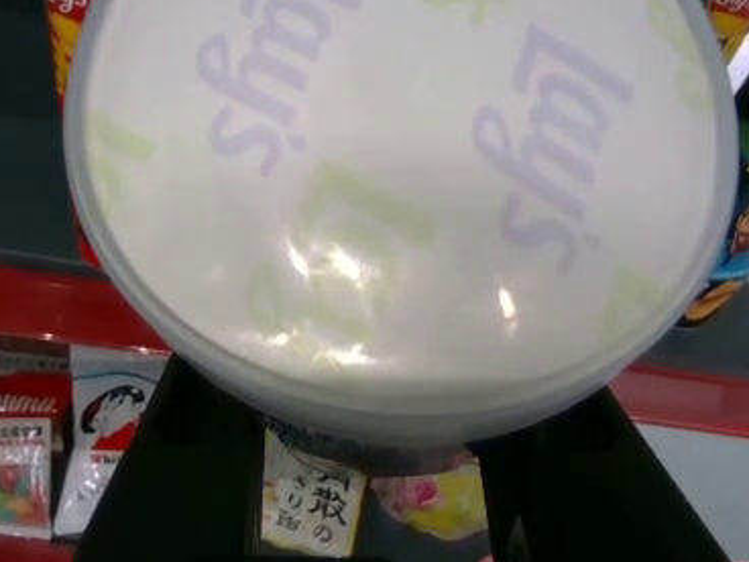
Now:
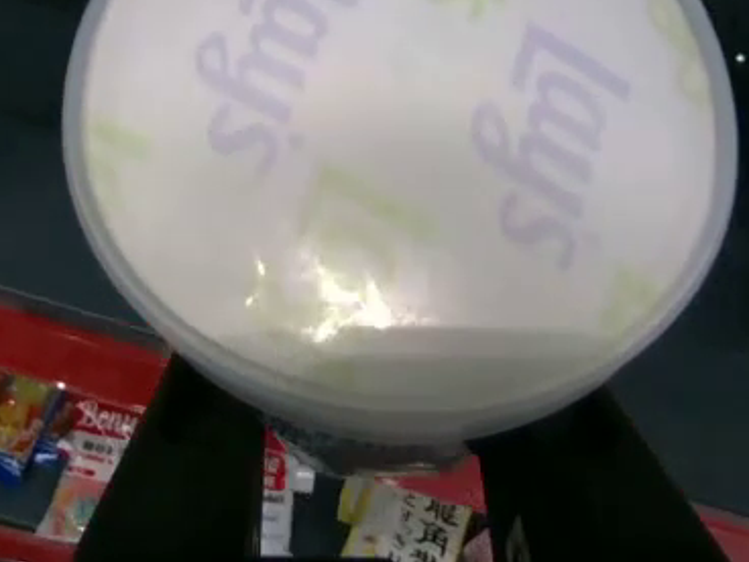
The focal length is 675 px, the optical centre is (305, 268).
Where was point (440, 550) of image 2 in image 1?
[344, 486]
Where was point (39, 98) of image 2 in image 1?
out of view
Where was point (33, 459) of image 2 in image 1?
out of view
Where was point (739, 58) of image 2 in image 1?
out of view
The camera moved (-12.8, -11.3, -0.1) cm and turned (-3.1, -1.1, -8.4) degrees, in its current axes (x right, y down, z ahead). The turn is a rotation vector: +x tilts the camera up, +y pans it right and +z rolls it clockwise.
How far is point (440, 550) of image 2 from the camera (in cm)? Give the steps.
Match in image 1: (344, 486)
Lens distortion: small
Without the rotation = (344, 486) rotated by (3.1, 1.1, 8.4) degrees = (327, 451)
Disparity in x = 327 - 440 = -113 px
Pixels from centre = 327 - 305 = 22 px
Depth = (focal length × move right - pixels from centre × move ahead) / disparity = (675 × (-12.8) - 22 × (-0.1)) / (-113) = (-8640 - (-2.2)) / (-113) = -8637.8 / (-113) = 76.4 cm
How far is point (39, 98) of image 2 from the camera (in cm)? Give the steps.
Match in image 1: out of view, so can't triangulate
Depth ≈ 49.6 cm
